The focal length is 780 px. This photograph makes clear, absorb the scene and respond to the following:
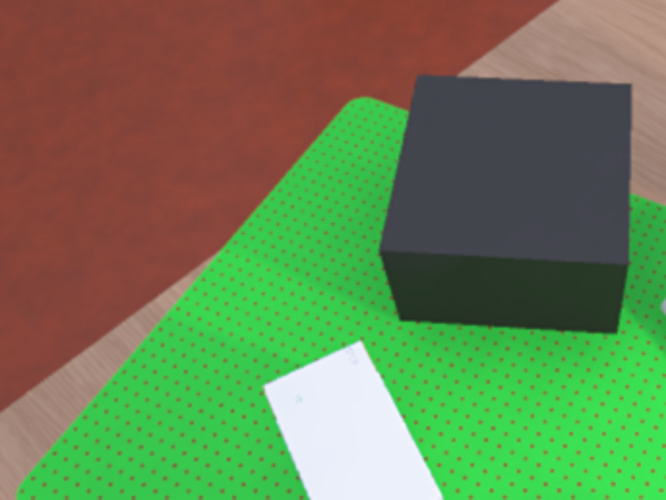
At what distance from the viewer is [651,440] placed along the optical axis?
0.51m

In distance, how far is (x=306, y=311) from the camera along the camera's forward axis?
2.098 feet

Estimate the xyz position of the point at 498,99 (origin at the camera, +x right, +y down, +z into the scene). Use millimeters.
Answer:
(127, -116, 603)

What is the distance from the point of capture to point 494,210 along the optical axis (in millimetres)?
541

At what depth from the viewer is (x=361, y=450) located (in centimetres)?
47.0

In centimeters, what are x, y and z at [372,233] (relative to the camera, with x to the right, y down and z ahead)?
(3.4, -1.4, 67.2)

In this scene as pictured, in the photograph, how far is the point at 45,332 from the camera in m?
1.64

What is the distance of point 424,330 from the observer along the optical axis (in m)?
0.60

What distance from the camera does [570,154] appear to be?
55.7 cm

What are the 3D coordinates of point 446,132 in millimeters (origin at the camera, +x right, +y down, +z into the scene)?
(85, -88, 593)

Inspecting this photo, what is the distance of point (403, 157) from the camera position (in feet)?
1.93

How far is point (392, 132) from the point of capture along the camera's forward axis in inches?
29.04
